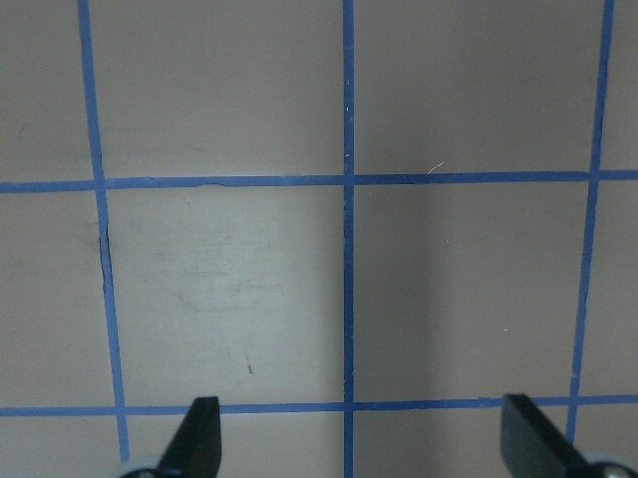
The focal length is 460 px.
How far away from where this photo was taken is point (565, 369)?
1.595ft

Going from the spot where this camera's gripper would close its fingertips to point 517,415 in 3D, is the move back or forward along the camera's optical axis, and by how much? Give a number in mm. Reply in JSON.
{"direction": "back", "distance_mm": 28}

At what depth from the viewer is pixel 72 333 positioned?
47.0 cm

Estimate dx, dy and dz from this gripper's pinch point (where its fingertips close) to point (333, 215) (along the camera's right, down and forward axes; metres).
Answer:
(-0.001, -0.083, 0.294)

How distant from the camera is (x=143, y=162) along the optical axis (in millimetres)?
442

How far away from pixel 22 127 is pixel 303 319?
0.326 meters

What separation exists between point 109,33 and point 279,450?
448 millimetres

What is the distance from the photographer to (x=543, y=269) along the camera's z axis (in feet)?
1.533

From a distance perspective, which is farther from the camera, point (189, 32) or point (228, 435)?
point (228, 435)

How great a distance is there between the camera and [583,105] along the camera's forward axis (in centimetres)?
44.0

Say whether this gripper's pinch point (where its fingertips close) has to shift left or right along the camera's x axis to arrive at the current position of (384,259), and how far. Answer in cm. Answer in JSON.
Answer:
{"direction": "right", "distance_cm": 5.0}

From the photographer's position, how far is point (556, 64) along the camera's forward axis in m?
0.433

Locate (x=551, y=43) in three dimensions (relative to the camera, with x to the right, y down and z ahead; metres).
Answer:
(0.215, -0.185, 0.430)

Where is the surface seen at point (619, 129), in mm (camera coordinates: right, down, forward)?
(287, -107, 445)

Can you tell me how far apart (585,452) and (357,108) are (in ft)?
1.457

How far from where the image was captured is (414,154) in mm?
446

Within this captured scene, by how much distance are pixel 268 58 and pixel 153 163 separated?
14.8 cm

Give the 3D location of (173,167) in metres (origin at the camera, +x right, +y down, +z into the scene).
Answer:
(-0.142, -0.070, 0.444)

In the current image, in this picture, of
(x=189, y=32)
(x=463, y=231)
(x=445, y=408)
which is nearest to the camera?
(x=189, y=32)

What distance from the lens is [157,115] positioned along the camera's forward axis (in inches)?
17.13

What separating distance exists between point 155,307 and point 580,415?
464mm

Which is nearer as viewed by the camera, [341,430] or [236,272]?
[236,272]

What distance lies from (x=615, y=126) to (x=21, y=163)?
57.1 centimetres

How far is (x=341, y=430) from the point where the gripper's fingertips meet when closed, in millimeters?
364

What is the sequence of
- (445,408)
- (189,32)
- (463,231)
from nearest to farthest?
(189,32) → (463,231) → (445,408)

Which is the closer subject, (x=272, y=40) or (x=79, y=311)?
(x=272, y=40)

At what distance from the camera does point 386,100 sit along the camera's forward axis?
436mm
